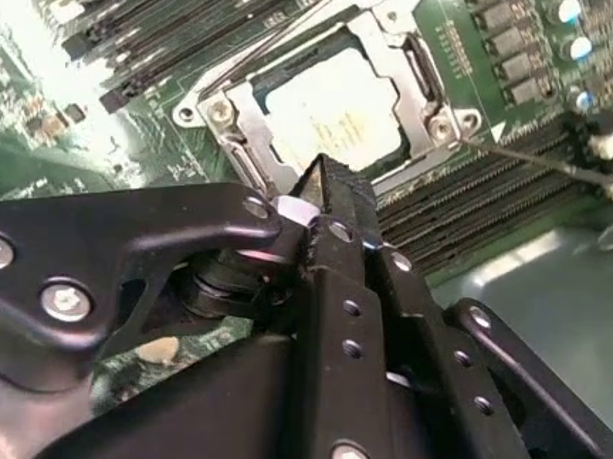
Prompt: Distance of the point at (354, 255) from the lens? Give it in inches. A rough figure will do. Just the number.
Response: 5

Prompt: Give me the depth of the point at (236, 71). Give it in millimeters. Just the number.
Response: 204

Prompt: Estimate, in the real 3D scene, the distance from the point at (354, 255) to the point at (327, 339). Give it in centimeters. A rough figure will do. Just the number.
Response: 4

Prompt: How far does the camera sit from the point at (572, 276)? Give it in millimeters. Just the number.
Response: 226

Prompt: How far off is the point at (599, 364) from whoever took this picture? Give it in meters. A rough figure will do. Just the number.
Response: 0.19

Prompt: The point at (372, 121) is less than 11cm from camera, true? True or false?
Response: False

